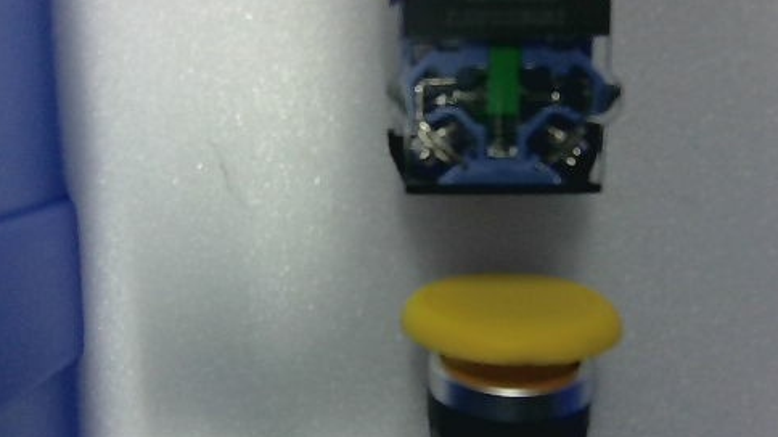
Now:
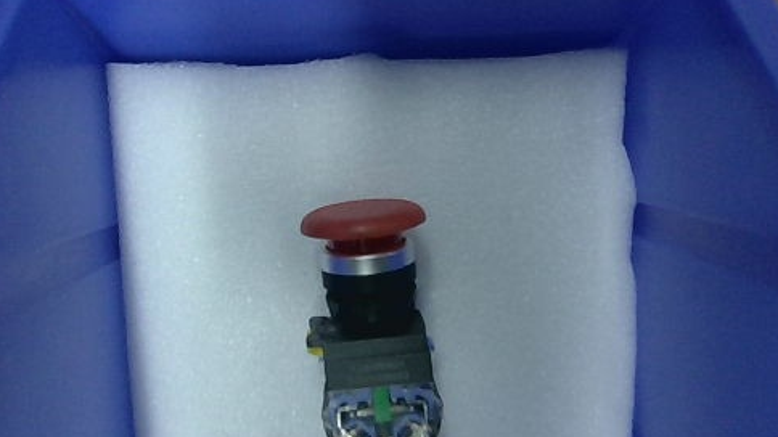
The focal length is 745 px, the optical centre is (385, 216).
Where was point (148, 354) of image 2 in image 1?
out of view
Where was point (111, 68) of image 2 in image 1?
out of view
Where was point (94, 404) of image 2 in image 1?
out of view
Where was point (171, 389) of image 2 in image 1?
[123, 60]
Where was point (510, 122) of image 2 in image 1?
out of view
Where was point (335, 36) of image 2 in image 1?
out of view
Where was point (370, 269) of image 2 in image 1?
out of view
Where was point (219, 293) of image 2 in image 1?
out of view
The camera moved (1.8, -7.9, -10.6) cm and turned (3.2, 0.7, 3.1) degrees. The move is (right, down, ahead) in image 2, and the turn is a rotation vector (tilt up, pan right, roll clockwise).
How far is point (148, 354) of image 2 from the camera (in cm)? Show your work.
Same point in image 1: out of view, so can't triangulate
Depth by eye: about 25.2 cm
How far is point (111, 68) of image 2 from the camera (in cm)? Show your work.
Same point in image 1: out of view, so can't triangulate
Depth by eye: about 24.0 cm
